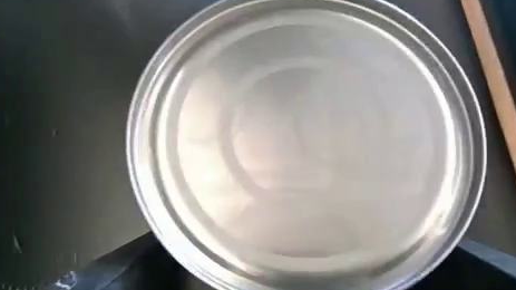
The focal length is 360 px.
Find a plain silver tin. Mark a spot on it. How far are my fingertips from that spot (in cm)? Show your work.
Where the fingertips would meet: pixel (308, 249), depth ≈ 10.9 cm
Plain silver tin: pixel (307, 139), depth ≈ 8.5 cm
Ahead = object depth - fingertip depth = 8.5 - 10.9 = -2.4 cm
Right of the fingertips ≈ -0.3 cm
Down from the fingertips ≈ -3.0 cm
Total distance = √(ahead² + right² + down²) = √((-2.4)² + (-0.3)² + (-3.0)²) = 3.9 cm
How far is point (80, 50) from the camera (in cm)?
13.7
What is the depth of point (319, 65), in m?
0.087
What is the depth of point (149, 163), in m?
0.084
